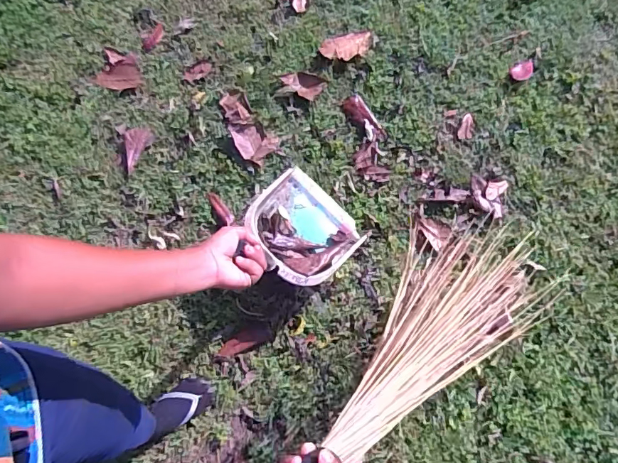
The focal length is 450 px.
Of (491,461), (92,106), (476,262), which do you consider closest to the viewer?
(491,461)

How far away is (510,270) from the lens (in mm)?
1284

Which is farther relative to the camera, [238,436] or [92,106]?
[92,106]

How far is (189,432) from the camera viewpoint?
44.39 inches

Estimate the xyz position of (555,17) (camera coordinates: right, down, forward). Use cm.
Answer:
(85.3, -74.1, 154.1)

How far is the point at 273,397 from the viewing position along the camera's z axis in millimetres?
1147

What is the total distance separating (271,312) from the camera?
1.22 m

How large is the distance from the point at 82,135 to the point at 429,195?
108.4cm

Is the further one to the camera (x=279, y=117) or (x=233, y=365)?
(x=279, y=117)

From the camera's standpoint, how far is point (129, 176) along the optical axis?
4.365 feet

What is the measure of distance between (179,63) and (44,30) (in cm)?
47.6

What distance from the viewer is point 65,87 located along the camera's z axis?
1425mm

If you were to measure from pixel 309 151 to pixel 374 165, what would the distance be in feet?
0.67

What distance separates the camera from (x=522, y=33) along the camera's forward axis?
59.57 inches

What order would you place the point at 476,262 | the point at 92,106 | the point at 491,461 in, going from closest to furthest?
1. the point at 491,461
2. the point at 476,262
3. the point at 92,106

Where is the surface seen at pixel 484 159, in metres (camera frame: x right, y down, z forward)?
(0.544, -0.224, 1.381)

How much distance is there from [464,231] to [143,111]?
1.06 meters

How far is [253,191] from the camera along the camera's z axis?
1.33 m

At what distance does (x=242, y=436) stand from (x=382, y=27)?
4.435ft

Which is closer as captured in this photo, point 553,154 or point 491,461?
point 491,461

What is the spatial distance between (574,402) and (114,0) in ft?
6.29

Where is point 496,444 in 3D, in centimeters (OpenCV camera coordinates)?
(47.5, 53.9, 112.8)

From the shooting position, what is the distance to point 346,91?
4.692 feet
